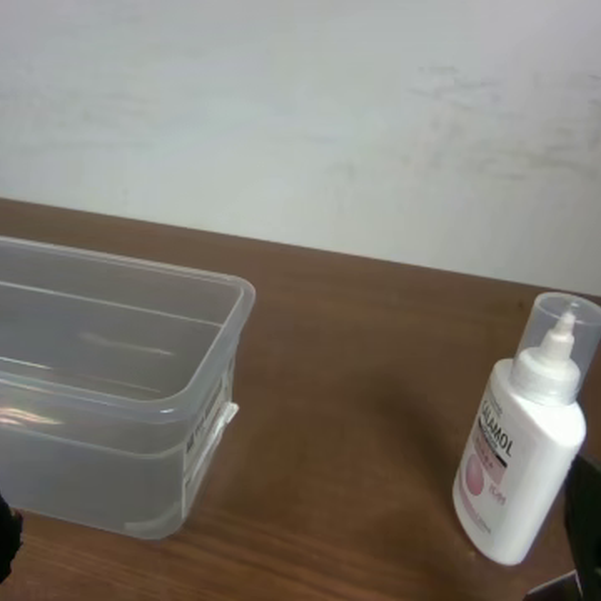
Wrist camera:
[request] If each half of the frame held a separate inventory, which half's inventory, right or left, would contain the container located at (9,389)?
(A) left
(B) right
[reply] A
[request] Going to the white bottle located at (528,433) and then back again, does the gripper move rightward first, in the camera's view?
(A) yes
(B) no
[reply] A
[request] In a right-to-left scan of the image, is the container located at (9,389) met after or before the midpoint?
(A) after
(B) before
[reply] A
